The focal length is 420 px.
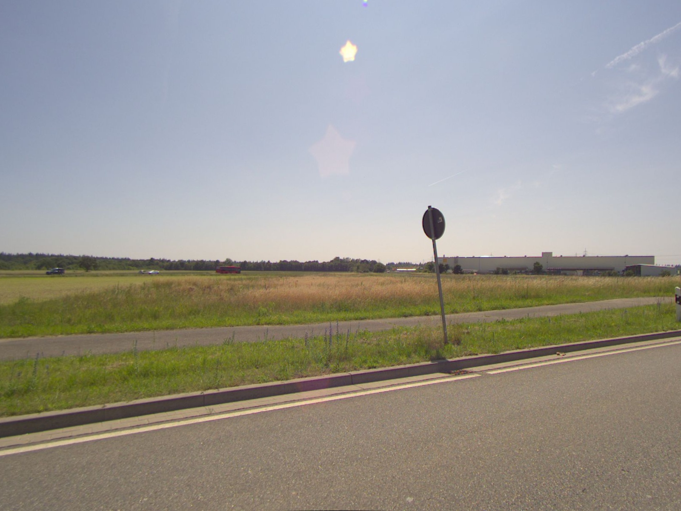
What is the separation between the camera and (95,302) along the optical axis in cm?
1337

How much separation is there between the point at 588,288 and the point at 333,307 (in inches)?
800

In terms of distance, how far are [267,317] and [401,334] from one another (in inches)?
188

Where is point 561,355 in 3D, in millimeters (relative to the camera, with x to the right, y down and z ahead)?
(3902, 1700, 7406)

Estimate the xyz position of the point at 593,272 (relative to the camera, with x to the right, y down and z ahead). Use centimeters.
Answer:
(1933, 125, 3208)

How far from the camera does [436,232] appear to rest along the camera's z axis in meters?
8.03

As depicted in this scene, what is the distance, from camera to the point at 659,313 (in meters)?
13.4

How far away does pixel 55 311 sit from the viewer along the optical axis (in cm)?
1115

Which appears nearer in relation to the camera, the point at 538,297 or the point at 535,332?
the point at 535,332

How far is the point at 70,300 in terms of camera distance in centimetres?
1314

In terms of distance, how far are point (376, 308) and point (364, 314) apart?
119 cm

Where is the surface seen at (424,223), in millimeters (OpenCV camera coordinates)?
(1653, -604, 8209)

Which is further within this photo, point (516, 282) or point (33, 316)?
point (516, 282)

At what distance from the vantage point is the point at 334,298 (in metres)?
15.5

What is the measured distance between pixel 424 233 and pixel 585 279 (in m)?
24.7

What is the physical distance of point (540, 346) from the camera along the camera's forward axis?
314 inches

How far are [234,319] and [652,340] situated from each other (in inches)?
395

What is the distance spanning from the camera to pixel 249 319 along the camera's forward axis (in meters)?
11.7

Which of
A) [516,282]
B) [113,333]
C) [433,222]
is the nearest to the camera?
[433,222]

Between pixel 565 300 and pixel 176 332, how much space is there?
59.2 ft

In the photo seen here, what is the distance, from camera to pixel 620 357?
731 cm

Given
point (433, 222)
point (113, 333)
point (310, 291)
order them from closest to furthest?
point (433, 222)
point (113, 333)
point (310, 291)
